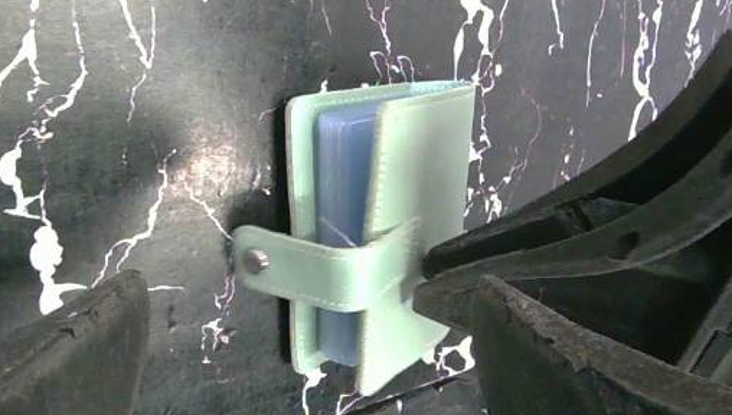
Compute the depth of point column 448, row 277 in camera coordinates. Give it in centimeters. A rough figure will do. 21
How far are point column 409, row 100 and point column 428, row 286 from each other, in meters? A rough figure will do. 0.06
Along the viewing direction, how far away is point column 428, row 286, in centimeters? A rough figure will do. 21
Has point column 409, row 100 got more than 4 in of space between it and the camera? Yep
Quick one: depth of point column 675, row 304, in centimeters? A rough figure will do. 17
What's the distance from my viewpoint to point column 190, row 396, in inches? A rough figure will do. 8
